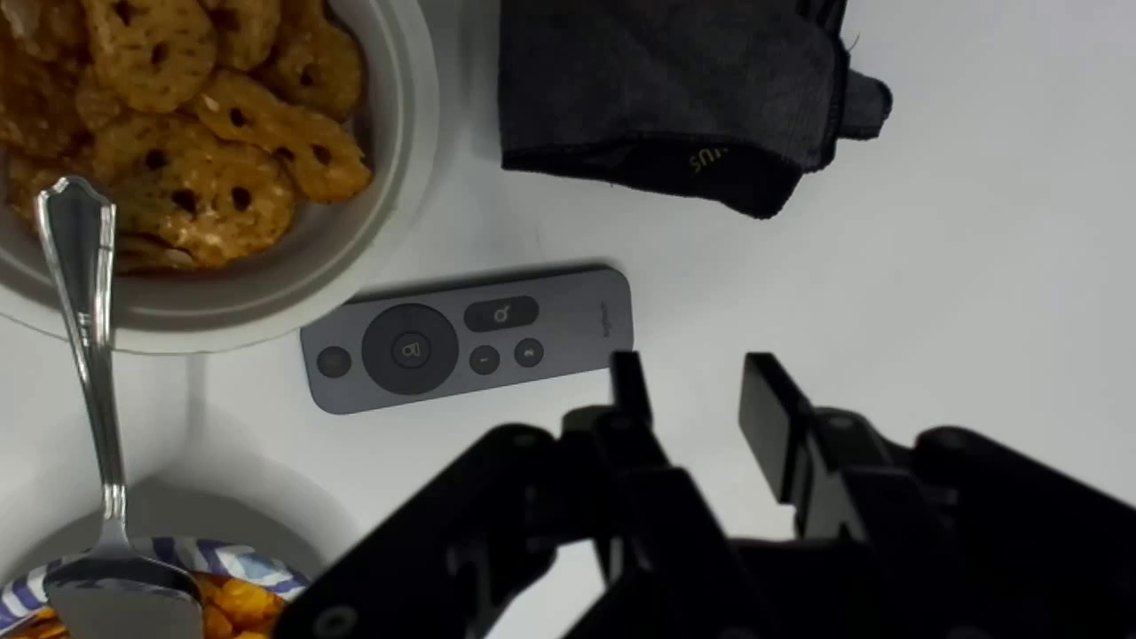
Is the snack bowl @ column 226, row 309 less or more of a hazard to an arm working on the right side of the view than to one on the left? less
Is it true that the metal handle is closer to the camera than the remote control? yes
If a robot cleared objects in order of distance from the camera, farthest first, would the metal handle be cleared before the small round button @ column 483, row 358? no
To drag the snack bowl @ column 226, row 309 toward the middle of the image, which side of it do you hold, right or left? right
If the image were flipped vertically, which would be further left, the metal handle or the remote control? the metal handle
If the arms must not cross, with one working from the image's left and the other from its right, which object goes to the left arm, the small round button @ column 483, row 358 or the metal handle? the metal handle
